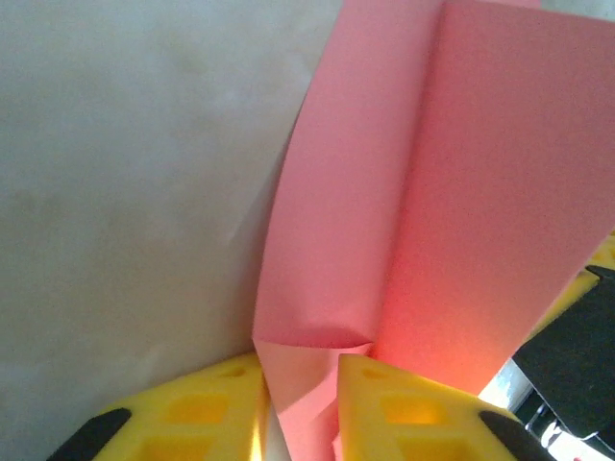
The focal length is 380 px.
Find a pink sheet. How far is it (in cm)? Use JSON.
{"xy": [464, 293], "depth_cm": 9.9}
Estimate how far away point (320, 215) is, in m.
0.088
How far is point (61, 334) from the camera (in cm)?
6.2
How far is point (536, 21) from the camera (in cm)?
8.1
